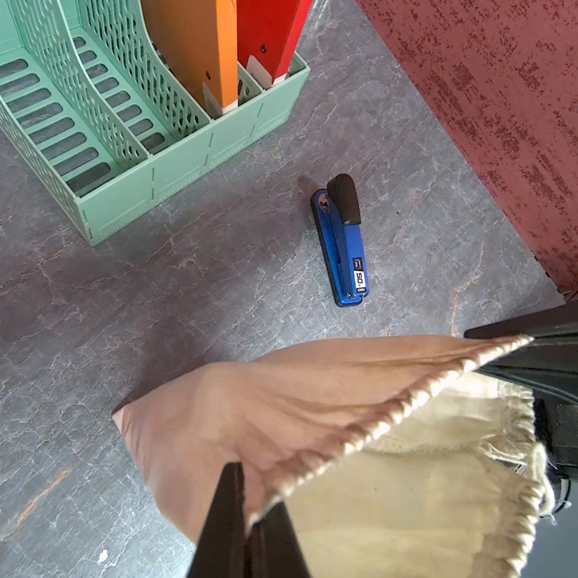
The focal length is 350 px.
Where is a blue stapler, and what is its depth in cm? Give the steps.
Position in the image: (333, 202)
Edge pixels: (321, 245), (361, 236)
Span in the image = sqrt((361 - 321)^2 + (245 - 236)^2) = 41 px
Real span: about 5.5 cm
Distance = focal length * real span / span in the image = 350 * 5.5 / 41 = 47.0 cm
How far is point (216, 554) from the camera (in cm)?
6.4
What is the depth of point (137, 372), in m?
0.368
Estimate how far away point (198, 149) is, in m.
0.401
